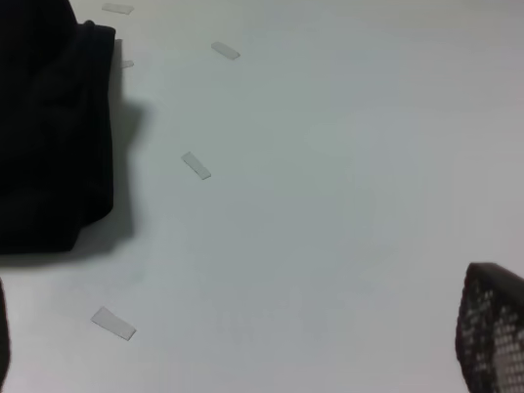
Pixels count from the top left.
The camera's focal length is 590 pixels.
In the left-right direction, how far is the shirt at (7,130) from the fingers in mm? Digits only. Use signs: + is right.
-139
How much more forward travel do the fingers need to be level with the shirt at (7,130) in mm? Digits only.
276
